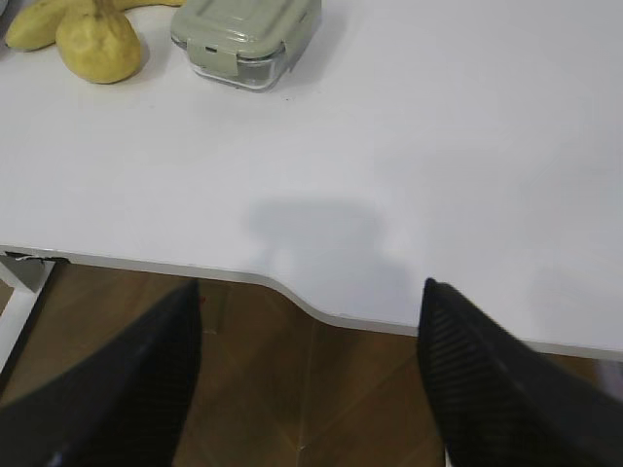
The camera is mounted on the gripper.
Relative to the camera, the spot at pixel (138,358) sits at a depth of 8.4 cm.
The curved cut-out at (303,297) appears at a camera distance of 32.8 cm.
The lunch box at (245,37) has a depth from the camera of 39.2 cm.
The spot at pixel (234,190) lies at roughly 37.8 cm from the camera.
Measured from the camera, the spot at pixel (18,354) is 106.8 cm away.
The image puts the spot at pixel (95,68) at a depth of 41.3 cm.
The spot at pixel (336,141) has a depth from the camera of 40.9 cm.
